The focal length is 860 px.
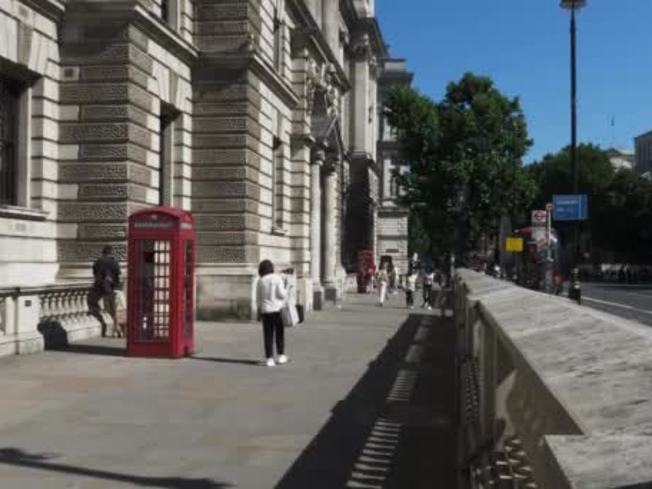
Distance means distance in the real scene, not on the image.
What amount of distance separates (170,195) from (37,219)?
5.11m

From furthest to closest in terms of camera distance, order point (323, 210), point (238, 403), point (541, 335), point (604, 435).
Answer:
point (323, 210) > point (238, 403) > point (541, 335) > point (604, 435)

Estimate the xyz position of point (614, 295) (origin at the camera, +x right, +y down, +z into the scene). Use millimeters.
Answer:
(14824, 2613, 43807)

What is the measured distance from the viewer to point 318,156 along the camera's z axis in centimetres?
3093

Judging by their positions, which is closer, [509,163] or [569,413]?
[569,413]

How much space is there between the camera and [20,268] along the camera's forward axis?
15.4 meters

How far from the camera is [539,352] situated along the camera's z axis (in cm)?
256

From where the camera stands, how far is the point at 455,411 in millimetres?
8834

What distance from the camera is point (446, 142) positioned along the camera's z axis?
5876cm

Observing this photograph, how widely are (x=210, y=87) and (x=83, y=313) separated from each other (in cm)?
795

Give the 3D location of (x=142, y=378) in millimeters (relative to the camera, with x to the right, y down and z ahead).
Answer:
(-2348, 1711, 11151)

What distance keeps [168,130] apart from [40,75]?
193 inches

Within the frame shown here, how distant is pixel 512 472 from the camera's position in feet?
8.46

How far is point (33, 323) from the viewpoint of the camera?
13.7 metres

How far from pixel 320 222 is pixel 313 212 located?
3.47 metres

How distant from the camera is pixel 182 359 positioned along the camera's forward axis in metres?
13.4

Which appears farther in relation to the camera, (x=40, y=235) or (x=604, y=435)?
(x=40, y=235)

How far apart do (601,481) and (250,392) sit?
30.3 ft

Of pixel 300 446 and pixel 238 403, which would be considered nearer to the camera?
pixel 300 446

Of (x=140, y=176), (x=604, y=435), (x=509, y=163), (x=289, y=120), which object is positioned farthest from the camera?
(x=509, y=163)

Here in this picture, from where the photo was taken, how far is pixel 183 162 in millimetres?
21405

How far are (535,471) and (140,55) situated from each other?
57.0 ft

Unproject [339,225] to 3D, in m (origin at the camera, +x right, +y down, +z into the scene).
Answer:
(0.67, -0.94, 42.10)
